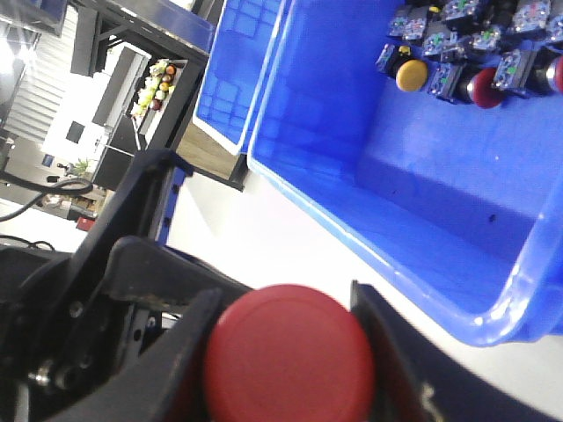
Q1. What gripper opening do I need for the yellow button at (413,72)? Reply in plain English.
A1. 1.4 inches

Q2. Need the closer of the red button at (288,355) and the blue crate at (442,192) to the camera. Reply in plain English.
A2. The red button is closer to the camera.

Q3. Report the depth value at the yellow button at (413,72). Reply in plain English.
A3. It's about 20.4 inches away.

Q4. what is distance between the yellow button at (413,72) and the blue crate at (442,192)
Reply in plain English.
A4. Close to 6.2 inches.

